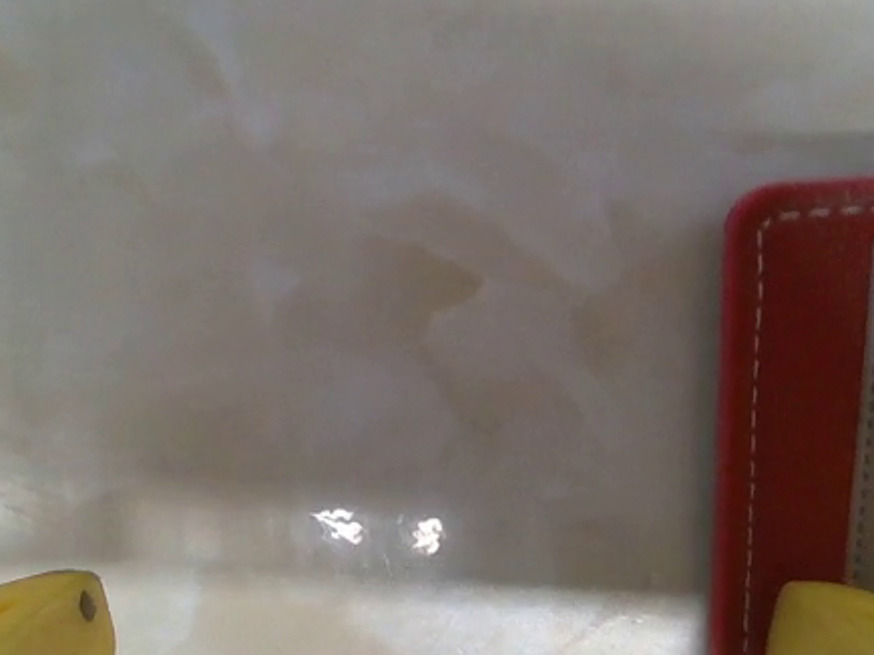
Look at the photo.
Relative to the jaws, the side-to-side position of the card holder at pixel column 798, row 443 is 4.1 centimeters to the right.
From where the picture was taken, the card holder at pixel column 798, row 443 is about 9.1 centimeters away.
Viewed through the wrist-mounted camera, the card holder at pixel column 798, row 443 is displaced vertically from the gripper's boresight by 2.0 centimeters up.
